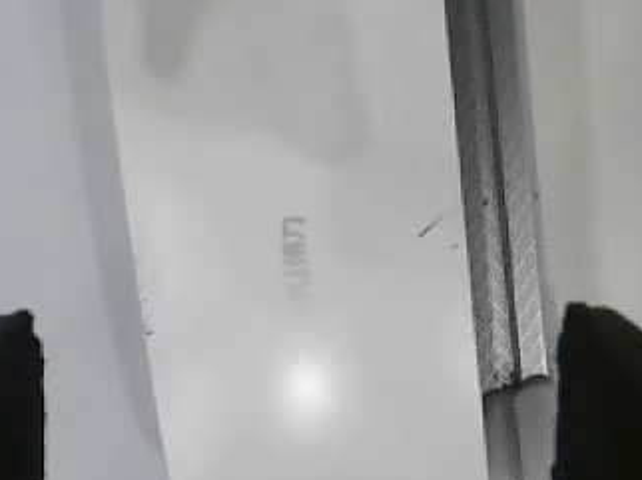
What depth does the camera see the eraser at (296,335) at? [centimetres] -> ~18.3 centimetres
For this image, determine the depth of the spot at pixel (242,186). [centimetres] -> ~17.7 centimetres
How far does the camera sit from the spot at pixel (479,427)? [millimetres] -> ~187 millimetres
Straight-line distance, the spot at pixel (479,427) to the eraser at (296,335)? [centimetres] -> ~3.8 centimetres
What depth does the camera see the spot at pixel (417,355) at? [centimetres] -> ~18.3 centimetres
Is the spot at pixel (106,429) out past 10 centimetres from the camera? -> yes
